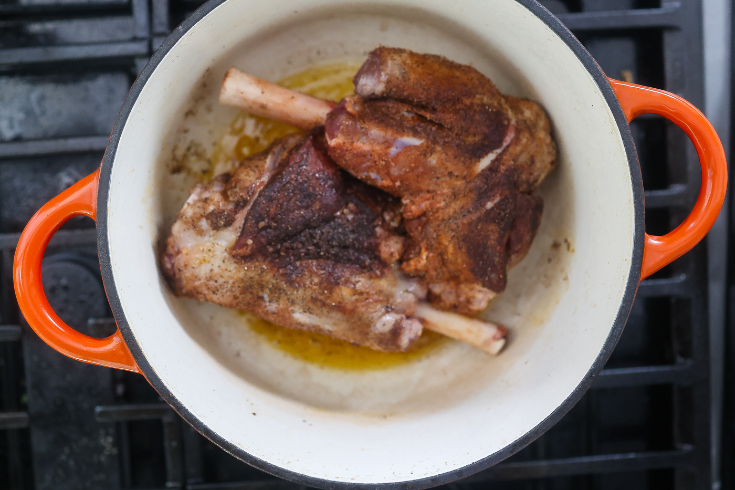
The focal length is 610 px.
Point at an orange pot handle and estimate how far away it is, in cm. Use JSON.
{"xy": [35, 286], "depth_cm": 29.0}
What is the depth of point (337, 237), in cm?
33.0
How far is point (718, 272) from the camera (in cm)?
41.5
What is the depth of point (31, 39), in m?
0.370
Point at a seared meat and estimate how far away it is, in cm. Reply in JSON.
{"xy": [446, 168], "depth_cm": 32.0}
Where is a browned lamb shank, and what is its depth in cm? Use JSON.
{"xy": [303, 249], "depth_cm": 33.1}
